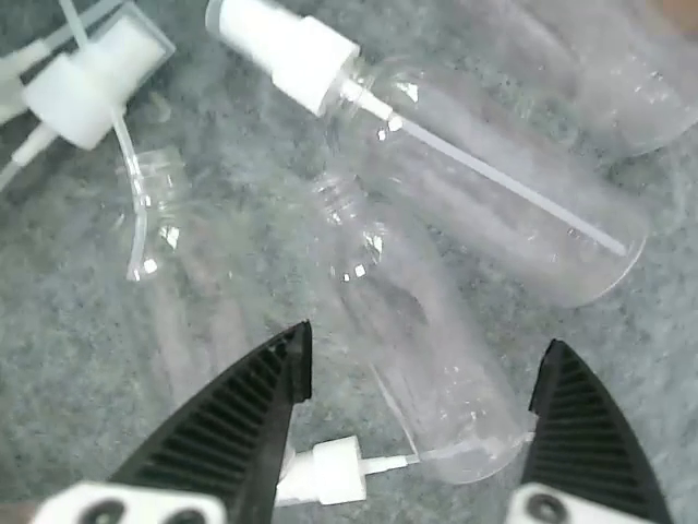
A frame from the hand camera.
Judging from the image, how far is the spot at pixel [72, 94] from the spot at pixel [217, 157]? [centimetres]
About 4.6 centimeters, straight-line.

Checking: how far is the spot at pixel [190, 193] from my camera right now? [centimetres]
17.4 centimeters or so.

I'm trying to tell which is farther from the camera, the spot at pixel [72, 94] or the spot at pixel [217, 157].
The spot at pixel [217, 157] is farther.

